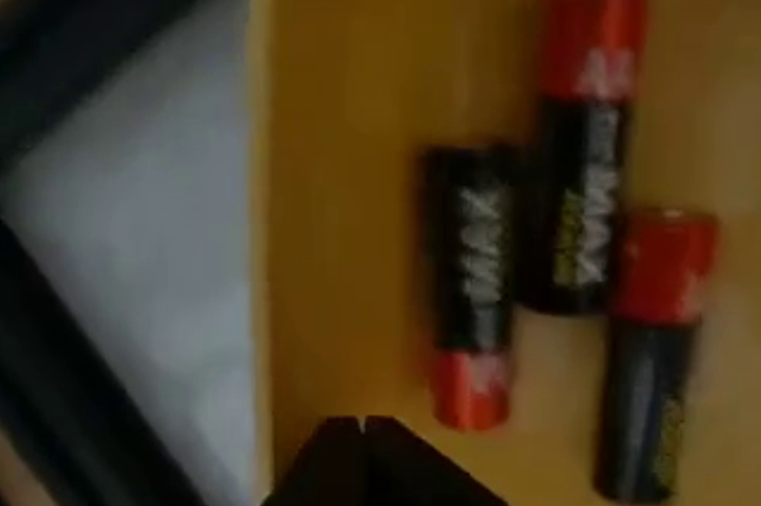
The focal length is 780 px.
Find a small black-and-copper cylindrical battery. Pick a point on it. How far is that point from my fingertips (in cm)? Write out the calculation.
Where the fingertips would meet: pixel (355, 452), depth: about 11.0 cm
Small black-and-copper cylindrical battery: pixel (466, 206), depth: about 12.1 cm
Forward = object depth - fingertip depth = 12.1 - 11.0 = 1.1 cm
Right of the fingertips: about 1.8 cm
Down from the fingertips: about -3.6 cm
Straight-line distance = sqrt(forward^2 + right^2 + down^2) = sqrt(1.1^2 + 1.8^2 + (-3.6)^2) = 4.2 cm
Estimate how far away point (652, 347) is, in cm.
12.0
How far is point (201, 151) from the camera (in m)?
0.149
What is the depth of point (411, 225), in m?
0.129
